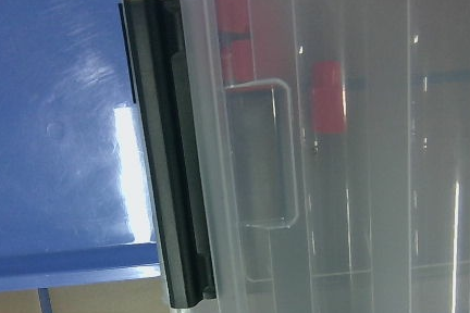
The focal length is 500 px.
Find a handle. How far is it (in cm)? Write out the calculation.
Pixel: (152, 21)
Endpoints: (148, 154), (195, 148)
Apparent size = √((195 − 148)² + (154 − 148)²) = 47 px
Real size ≈ 2.6 cm
Depth = focal length × real size ÷ apparent size = 500 × 2.6 ÷ 47 = 27.7 cm
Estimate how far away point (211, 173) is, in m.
0.287
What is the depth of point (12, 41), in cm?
42.2
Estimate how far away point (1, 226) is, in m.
0.468
